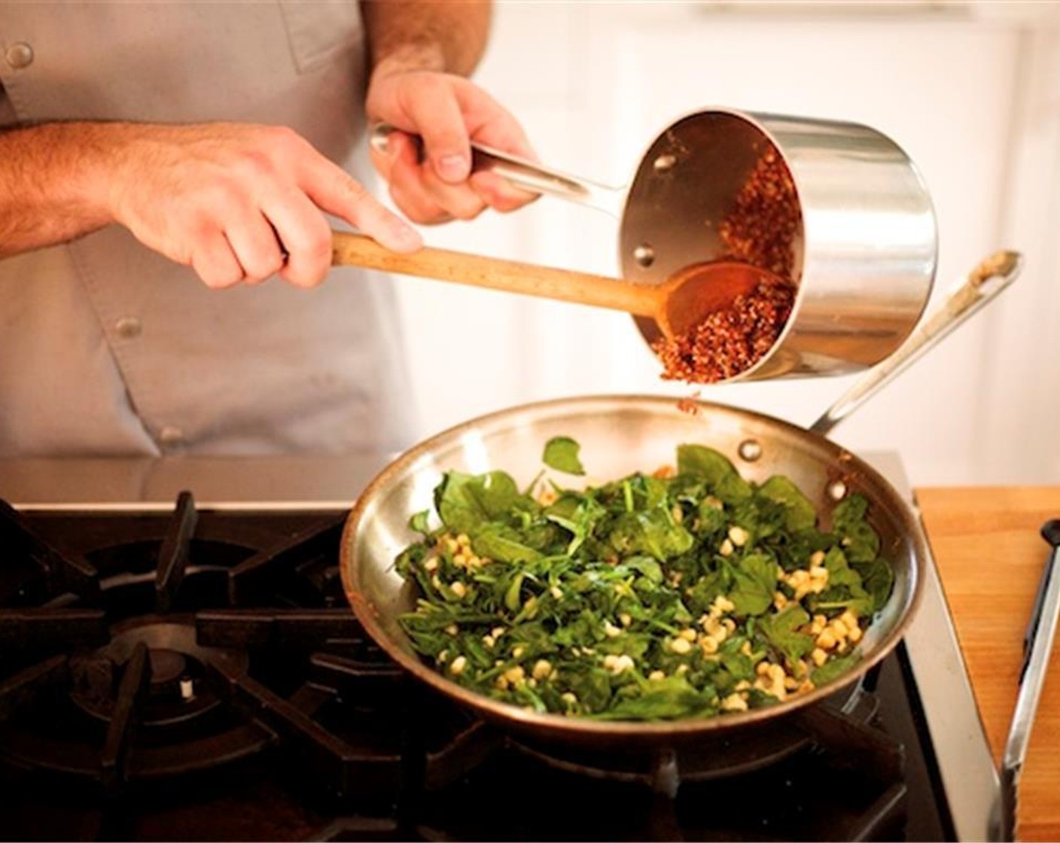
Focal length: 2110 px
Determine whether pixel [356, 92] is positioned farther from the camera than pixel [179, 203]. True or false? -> true
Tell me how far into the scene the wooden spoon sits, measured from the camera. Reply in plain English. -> The wooden spoon has a depth from the camera of 110.2 centimetres.
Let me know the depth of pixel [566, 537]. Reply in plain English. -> In camera coordinates, pixel [566, 537] has a depth of 112.2 centimetres.
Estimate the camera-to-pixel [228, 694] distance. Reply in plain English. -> The camera is separated from pixel [228, 694] by 102.1 centimetres.
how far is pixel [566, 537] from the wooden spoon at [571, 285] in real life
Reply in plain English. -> The segment joining the wooden spoon at [571, 285] and pixel [566, 537] has a length of 13.4 centimetres.
